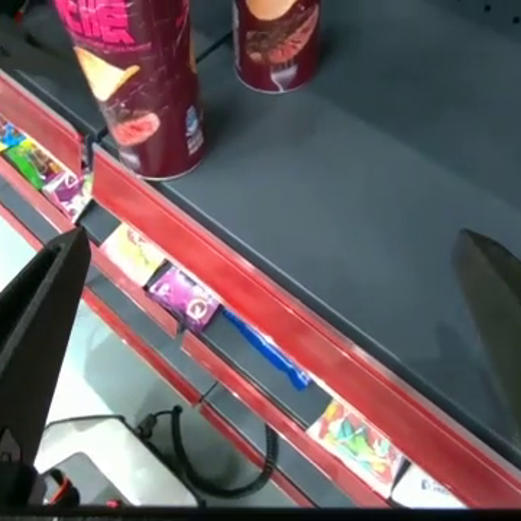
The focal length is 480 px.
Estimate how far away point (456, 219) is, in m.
0.307
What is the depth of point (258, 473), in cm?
104.9
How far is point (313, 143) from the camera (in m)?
0.345
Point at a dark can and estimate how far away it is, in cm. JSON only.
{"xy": [278, 23], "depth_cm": 31.3}
